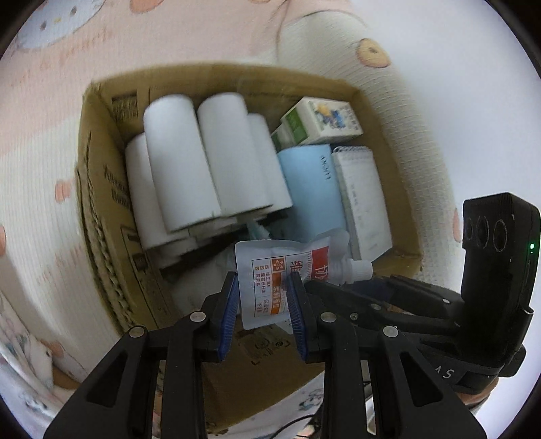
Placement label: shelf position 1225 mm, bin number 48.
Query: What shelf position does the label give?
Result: 1225 mm
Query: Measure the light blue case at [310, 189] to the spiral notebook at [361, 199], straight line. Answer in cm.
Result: 6.6 cm
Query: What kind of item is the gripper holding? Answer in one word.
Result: Packet
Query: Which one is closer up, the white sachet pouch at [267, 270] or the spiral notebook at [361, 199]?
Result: The white sachet pouch
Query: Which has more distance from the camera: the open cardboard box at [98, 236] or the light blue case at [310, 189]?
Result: The light blue case
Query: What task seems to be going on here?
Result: The gripper is putting a small packet into an open box of items or taking it out.
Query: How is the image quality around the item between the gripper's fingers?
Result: The item looks somewhat blurred, so its printed text is hard to read.
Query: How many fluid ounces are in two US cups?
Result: 16 fluid ounces
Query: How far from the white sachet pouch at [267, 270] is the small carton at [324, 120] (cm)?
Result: 17.3 cm
